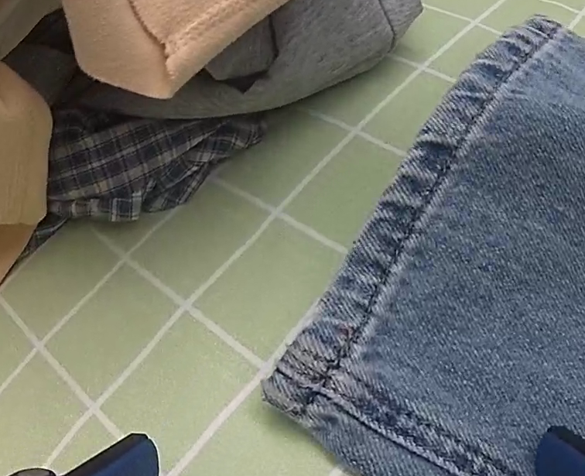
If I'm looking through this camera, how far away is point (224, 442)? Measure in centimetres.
16.7 cm
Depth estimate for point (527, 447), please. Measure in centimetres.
14.1 cm
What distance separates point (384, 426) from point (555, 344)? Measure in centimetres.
5.6 cm
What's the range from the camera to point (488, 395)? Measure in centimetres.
15.3 cm
